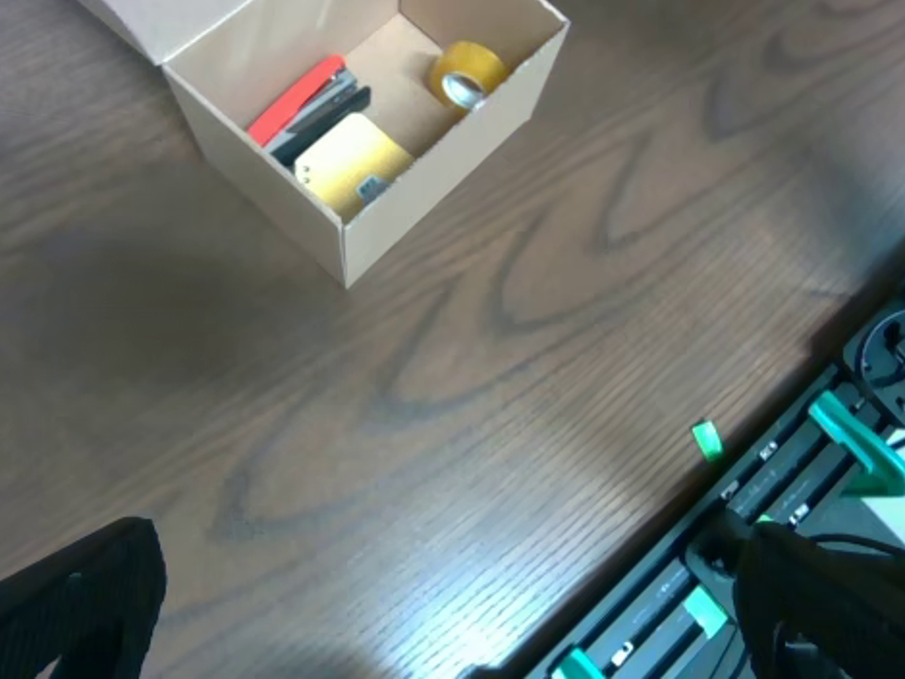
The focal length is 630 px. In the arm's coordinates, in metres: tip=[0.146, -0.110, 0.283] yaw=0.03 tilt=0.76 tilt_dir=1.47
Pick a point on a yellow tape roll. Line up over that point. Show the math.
Yellow tape roll: pixel (467, 70)
Where the gripper would land: (381, 528)
Offset right in the image: about 0.045 m
Offset up in the image: about 0.289 m
Image right, in the arm's axes = (cos(yaw), sin(yaw)) = (cos(0.03), sin(0.03)) = (1.000, 0.030)
Image up, in the arm's axes = (-sin(yaw), cos(yaw)) = (-0.030, 1.000)
Move = offset right * image right + offset up * image up = 0.045 * (1.000, 0.030) + 0.289 * (-0.030, 1.000) = (0.036, 0.290) m
Goal = tip + move = (0.146, -0.110) + (0.036, 0.290) = (0.182, 0.180) m
Distance to move = sqrt(0.036^2 + 0.290^2) = 0.292 m
Lined up to begin with (within 0.02 m)? 0.292 >= 0.02, so no
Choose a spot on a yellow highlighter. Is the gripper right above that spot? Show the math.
Yellow highlighter: pixel (352, 164)
Where the gripper would land: (381, 528)
Offset right in the image: about -0.028 m
Offset up in the image: about 0.235 m
Image right, in the arm's axes = (cos(yaw), sin(yaw)) = (cos(0.03), sin(0.03)) = (1.000, 0.030)
Image up, in the arm's axes = (-sin(yaw), cos(yaw)) = (-0.030, 1.000)
Move = offset right * image right + offset up * image up = -0.028 * (1.000, 0.030) + 0.235 * (-0.030, 1.000) = (-0.035, 0.234) m
Goal = tip + move = (0.146, -0.110) + (-0.035, 0.234) = (0.111, 0.124) m
Distance to move = sqrt((-0.035)^2 + 0.234^2) = 0.237 m
Lined up (within 0.02 m)? 0.237 >= 0.02, so no
